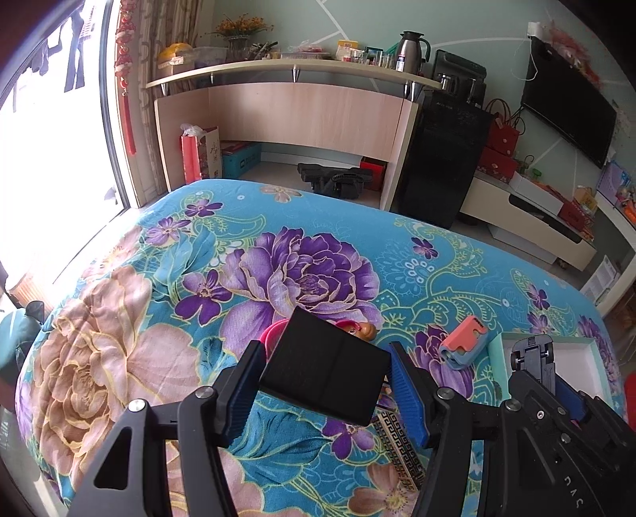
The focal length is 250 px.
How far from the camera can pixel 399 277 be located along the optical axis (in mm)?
306

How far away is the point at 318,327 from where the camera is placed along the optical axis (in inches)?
4.24

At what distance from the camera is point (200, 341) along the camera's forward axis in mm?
218

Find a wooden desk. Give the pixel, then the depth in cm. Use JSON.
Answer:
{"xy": [302, 115], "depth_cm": 116.5}

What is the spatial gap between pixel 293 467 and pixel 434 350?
187 millimetres

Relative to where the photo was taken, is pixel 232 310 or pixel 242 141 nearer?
pixel 232 310

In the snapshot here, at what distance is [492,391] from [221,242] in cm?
39.5

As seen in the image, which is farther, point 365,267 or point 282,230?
point 282,230

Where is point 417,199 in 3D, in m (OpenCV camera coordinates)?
(0.509, -0.437, 1.187)

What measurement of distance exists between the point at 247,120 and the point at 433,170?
44.64 inches

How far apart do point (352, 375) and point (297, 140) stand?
148.7 cm

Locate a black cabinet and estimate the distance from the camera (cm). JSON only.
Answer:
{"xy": [441, 159], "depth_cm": 100.2}

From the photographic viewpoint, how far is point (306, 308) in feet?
0.861

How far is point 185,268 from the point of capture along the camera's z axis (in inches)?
10.79

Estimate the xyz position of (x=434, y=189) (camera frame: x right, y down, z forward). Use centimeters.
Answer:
(58.6, -47.7, 112.2)

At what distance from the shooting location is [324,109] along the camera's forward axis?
1.113 m

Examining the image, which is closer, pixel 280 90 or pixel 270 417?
pixel 270 417

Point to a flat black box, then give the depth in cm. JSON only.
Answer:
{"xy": [324, 368], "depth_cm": 9.8}

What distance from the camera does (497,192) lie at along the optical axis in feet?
3.346

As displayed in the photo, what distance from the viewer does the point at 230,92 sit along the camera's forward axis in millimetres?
1095
